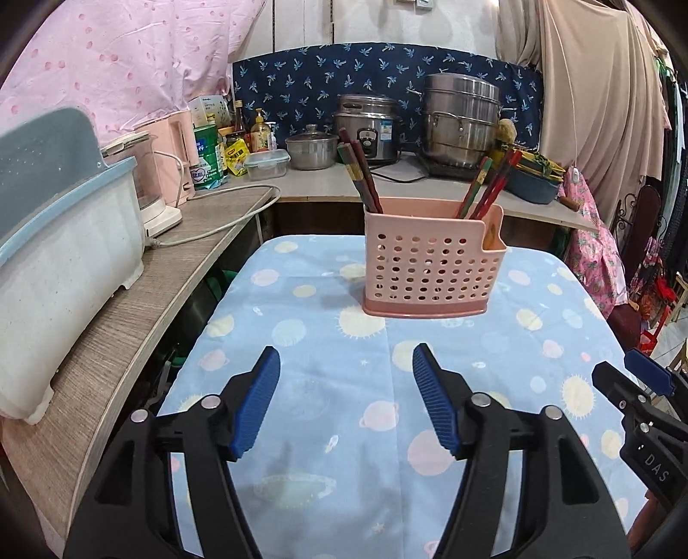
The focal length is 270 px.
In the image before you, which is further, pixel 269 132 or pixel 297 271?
pixel 269 132

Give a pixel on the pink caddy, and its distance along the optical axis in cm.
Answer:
(432, 269), 30.3 cm

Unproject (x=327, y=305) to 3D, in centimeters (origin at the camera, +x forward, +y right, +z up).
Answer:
(36.9, -2.5, -3.8)

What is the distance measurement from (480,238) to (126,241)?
0.45m

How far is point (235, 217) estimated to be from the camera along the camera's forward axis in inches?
18.72

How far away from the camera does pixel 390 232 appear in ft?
0.93

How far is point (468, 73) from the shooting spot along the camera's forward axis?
0.80m

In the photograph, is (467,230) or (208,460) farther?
(467,230)

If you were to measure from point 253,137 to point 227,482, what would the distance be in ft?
3.60

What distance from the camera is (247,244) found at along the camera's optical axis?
66.7 centimetres

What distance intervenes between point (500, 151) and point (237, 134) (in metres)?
0.99

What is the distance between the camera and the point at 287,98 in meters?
0.97

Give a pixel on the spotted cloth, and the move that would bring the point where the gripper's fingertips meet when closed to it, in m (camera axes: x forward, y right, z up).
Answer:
(301, 387), offset (0.135, -0.047, -0.083)

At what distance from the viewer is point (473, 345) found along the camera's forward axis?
0.30m

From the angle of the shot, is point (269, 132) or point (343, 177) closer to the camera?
point (343, 177)

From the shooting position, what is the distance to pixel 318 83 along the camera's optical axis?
2.992ft

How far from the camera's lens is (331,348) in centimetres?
30.9

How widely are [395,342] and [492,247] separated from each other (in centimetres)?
18.7

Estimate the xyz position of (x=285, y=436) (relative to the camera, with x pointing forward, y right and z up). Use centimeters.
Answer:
(22.1, -5.8, -15.4)
